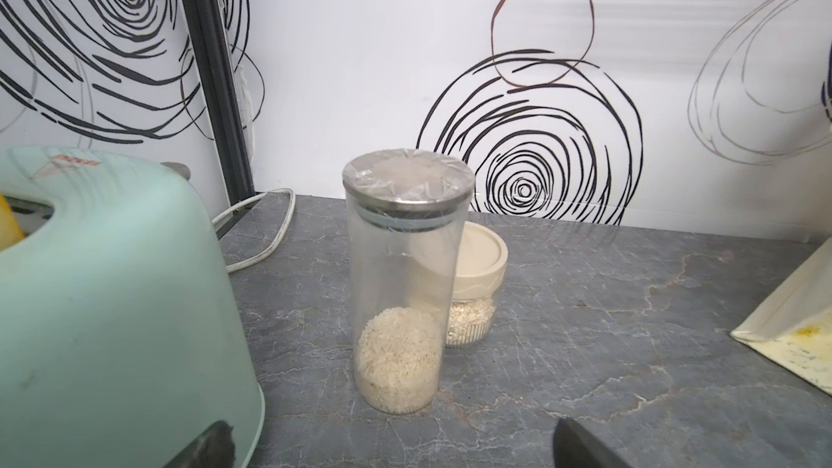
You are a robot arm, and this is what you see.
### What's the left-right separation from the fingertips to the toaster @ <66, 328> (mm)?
Should be 90 millimetres to the left.

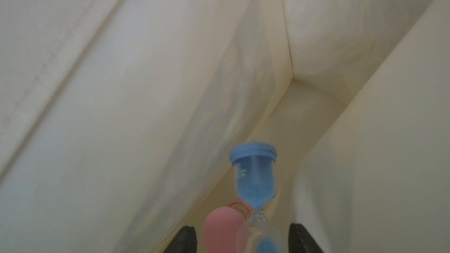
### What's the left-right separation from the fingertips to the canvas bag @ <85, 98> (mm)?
Should be 76 millimetres to the left.

